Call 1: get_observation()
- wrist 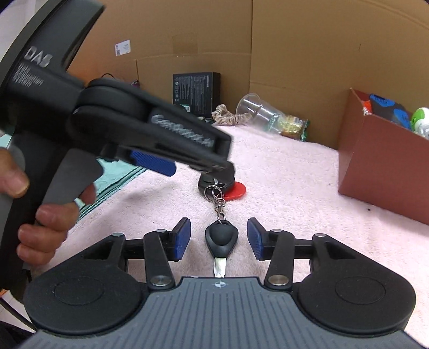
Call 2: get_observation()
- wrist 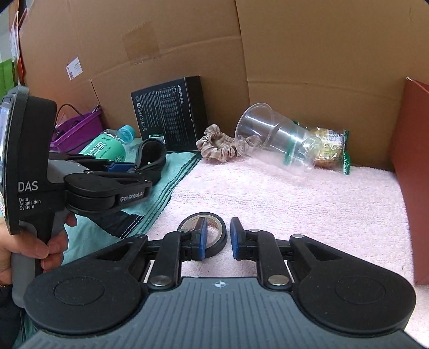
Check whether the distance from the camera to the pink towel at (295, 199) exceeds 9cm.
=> yes
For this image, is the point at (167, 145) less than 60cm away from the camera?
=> yes
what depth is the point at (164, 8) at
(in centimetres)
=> 17.7
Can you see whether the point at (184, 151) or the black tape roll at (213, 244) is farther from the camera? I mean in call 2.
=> point at (184, 151)
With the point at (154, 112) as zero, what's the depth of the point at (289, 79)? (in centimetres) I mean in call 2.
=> -5.2
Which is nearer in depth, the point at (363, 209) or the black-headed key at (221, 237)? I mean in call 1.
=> black-headed key at (221, 237)
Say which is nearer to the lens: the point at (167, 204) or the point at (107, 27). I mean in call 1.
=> point at (167, 204)
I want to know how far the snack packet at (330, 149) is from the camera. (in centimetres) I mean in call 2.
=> 18.1
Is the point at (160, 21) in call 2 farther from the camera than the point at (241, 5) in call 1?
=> no
